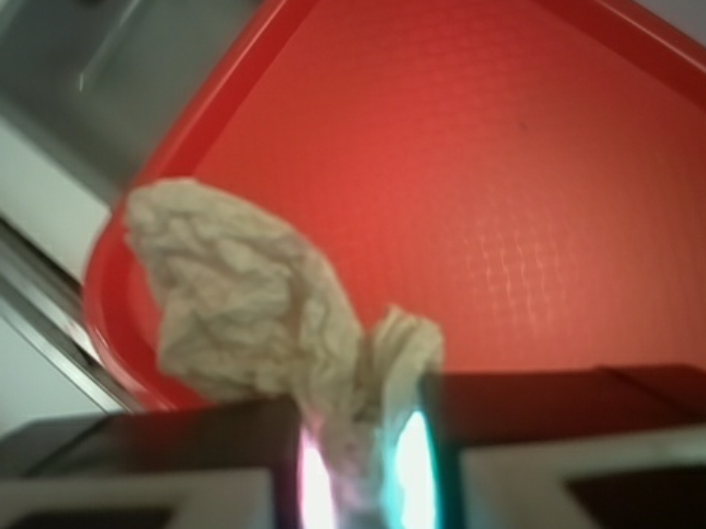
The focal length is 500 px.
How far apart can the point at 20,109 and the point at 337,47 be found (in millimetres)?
204

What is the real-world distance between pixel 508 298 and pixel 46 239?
0.870ft

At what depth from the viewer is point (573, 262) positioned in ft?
0.782

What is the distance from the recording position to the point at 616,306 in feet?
0.773

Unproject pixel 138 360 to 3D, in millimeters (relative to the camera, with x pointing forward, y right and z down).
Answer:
(264, -113, 51)

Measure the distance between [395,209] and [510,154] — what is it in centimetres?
6.3

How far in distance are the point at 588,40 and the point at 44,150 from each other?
315mm

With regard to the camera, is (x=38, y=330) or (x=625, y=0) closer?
(x=625, y=0)

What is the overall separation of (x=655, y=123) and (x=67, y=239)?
0.327 m

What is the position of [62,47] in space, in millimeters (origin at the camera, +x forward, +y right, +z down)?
(293, -179, -132)

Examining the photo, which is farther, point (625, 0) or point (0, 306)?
point (0, 306)

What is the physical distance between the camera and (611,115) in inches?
9.30

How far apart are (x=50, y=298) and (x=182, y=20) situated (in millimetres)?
179

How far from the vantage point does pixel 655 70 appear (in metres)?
0.232

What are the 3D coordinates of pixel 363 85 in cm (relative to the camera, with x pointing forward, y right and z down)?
(25.2, 0.5, -9.2)

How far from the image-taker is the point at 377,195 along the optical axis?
0.825ft

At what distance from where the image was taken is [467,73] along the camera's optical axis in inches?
9.67

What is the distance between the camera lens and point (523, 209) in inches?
9.52

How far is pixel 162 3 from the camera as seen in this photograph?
0.931 ft

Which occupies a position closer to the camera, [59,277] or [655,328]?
[655,328]

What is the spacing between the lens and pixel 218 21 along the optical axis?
0.278 meters
